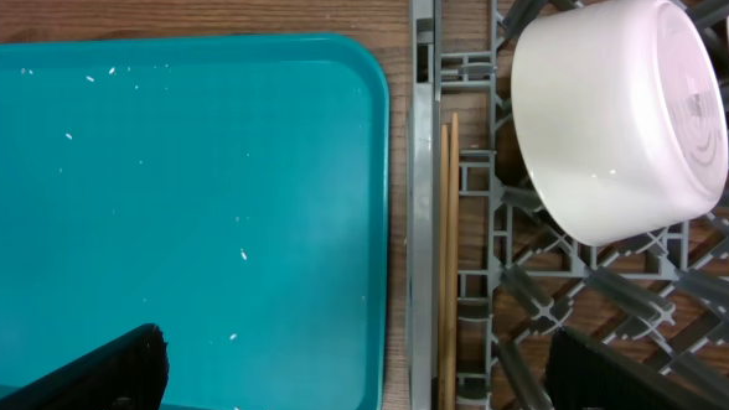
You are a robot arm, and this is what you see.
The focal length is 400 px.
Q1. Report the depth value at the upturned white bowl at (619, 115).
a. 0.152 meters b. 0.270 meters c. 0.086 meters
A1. a

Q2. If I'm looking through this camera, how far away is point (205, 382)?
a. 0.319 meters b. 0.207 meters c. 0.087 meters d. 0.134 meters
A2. a

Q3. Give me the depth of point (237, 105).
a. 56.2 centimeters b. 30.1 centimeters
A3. b

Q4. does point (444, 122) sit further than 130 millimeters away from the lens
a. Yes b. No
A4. a

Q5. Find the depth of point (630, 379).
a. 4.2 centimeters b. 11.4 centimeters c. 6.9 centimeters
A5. c

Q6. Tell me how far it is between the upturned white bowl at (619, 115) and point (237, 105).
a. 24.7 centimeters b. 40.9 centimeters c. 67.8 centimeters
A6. a

